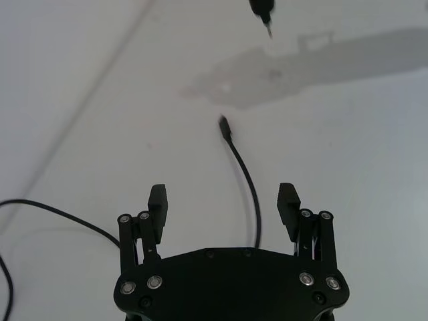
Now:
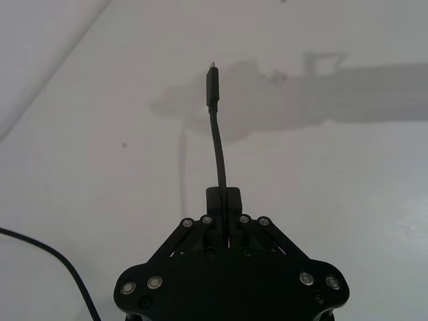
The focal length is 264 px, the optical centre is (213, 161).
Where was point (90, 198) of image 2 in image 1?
[125, 193]
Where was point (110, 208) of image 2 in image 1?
[141, 199]
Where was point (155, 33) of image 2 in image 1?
[168, 59]
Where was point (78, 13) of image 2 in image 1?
[105, 51]
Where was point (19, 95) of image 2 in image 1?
[63, 121]
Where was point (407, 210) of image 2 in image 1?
[394, 175]
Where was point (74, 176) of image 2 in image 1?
[111, 178]
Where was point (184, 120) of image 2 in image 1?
[196, 123]
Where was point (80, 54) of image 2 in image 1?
[109, 83]
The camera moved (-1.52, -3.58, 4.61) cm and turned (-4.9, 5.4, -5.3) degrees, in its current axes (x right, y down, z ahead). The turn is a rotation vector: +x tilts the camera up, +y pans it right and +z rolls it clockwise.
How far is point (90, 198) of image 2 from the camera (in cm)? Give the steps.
Match in image 1: (125, 193)
Lens distortion: small
Corrected for the turn = (125, 193) rotated by (4.9, -5.4, 5.3) degrees = (95, 161)
Parallax in y = 161 - 198 = -37 px
Pixels from centre = 161 - 161 = 0 px
Depth = (focal length * move down - pixels from centre * move ahead) / parallax = (264 * (-3.58) - 0 * 4.61) / (-37) = (-945.12 - 0) / (-37) = -945.12 / (-37) = 25.5 cm
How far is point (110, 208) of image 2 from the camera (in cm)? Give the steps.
Match in image 1: (141, 199)
Lens distortion: small
Corrected for the turn = (141, 199) rotated by (4.9, -5.4, 5.3) degrees = (112, 169)
Parallax in y = 169 - 208 = -39 px
Pixels from centre = 169 - 161 = 8 px
Depth = (focal length * move down - pixels from centre * move ahead) / parallax = (264 * (-3.58) - 8 * 4.61) / (-39) = (-945.12 - 36.88) / (-39) = -982 / (-39) = 25.2 cm
